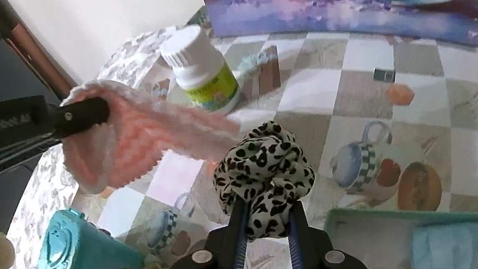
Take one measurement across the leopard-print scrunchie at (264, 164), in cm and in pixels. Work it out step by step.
Real size ≈ 4.3 cm
Edges: (233, 147), (291, 208)
Size in pixels = √((291 − 233)² + (208 − 147)²) = 84 px
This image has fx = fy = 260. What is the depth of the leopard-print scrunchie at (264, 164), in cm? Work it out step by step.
Depth = focal length × real size ÷ size in pixels = 260 × 4.3 ÷ 84 = 13.3 cm
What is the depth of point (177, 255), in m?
0.22
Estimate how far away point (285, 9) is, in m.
0.34
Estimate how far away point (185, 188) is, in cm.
26.3
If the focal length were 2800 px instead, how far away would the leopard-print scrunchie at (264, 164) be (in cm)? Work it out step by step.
Depth = focal length × real size ÷ size in pixels = 2800 × 4.3 ÷ 84 = 143.3 cm
